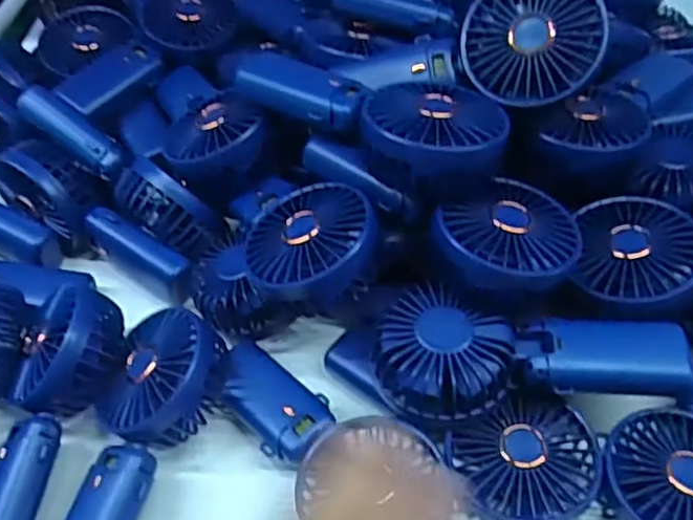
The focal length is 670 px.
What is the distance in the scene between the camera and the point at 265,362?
459mm

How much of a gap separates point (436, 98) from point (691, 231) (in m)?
0.180

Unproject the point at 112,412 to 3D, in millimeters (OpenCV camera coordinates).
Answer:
(-147, 96, 418)

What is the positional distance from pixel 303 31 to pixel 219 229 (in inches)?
6.64

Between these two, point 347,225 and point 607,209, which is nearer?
point 347,225

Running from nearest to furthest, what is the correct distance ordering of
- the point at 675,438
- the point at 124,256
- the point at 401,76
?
the point at 675,438 < the point at 401,76 < the point at 124,256

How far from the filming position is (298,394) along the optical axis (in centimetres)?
43.1

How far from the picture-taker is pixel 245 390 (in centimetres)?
44.4

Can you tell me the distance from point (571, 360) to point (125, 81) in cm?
42.1

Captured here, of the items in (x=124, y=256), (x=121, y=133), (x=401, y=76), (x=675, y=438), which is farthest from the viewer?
(x=121, y=133)

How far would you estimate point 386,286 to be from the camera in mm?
499

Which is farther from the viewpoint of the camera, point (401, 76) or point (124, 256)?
point (124, 256)

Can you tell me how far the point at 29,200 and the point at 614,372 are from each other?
1.421ft

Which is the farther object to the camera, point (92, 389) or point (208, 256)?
point (208, 256)

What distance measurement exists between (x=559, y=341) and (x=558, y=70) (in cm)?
16.5

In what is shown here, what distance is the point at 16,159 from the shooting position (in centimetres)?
49.7

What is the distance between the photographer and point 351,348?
46.4cm

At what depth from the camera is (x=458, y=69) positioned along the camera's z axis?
1.451 feet

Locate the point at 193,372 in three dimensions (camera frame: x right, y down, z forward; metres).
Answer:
(-0.091, 0.067, 0.397)

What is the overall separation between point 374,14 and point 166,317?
265 millimetres

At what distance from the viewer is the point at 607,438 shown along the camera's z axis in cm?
40.0

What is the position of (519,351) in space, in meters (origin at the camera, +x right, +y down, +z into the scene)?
(0.105, 0.056, 0.410)

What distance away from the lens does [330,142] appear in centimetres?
44.0
